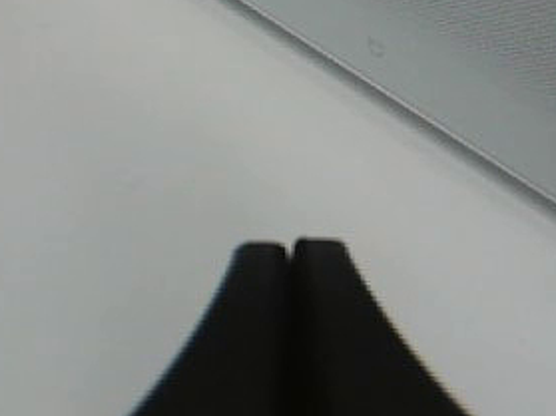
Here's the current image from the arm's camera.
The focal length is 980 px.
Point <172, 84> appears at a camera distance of 18.0in.
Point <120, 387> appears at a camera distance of 15.0in.
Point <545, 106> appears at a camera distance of 14.9in.
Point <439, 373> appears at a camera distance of 15.2in.
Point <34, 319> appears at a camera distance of 15.5in.
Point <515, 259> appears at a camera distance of 16.2in.
